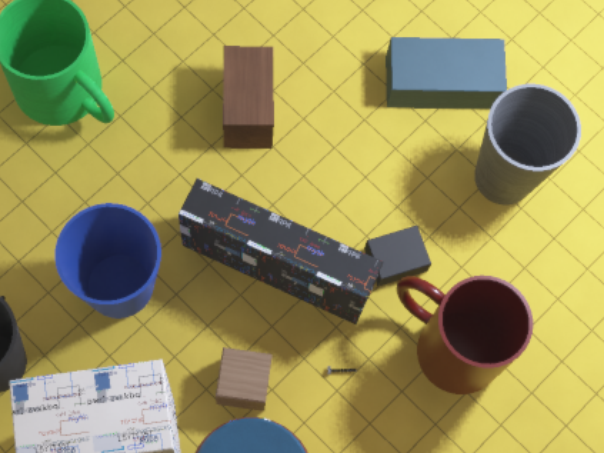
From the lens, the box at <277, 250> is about 925 mm away.
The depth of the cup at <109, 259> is 999 mm.
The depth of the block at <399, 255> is 992 mm.
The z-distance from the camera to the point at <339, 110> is 1057 mm.
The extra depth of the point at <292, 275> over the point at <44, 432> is 157 mm.
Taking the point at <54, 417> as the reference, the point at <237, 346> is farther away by 194 mm.
